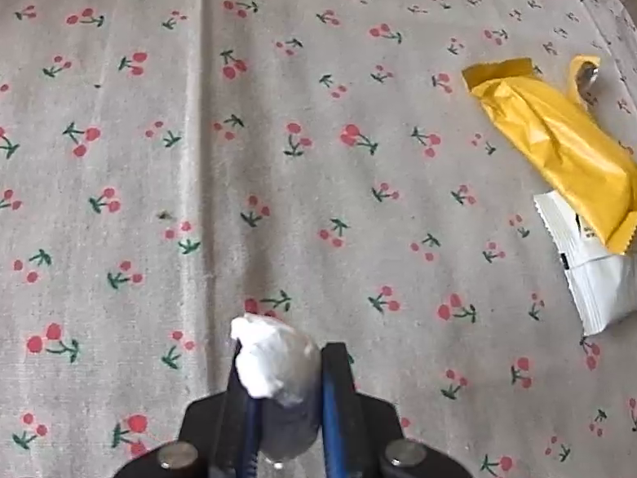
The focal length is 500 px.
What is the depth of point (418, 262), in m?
0.204
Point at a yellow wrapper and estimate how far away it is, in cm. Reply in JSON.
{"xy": [552, 126], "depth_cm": 22.3}
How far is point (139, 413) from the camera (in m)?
0.153
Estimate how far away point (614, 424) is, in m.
0.193
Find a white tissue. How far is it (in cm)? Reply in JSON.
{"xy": [276, 359], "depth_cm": 10.4}
